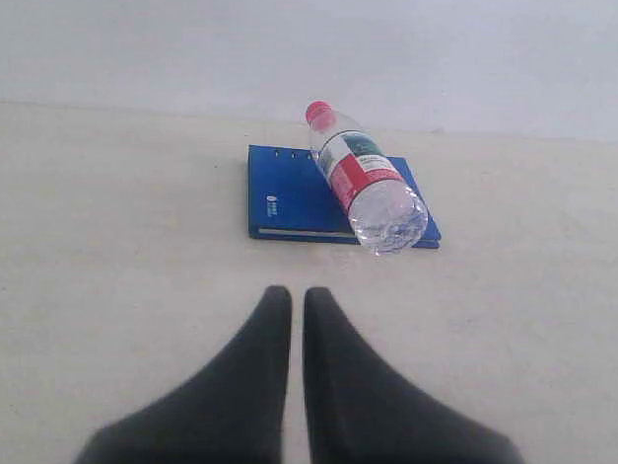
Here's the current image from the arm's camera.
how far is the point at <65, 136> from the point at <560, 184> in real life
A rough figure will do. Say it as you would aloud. twenty-five inches
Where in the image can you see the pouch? no pouch in view
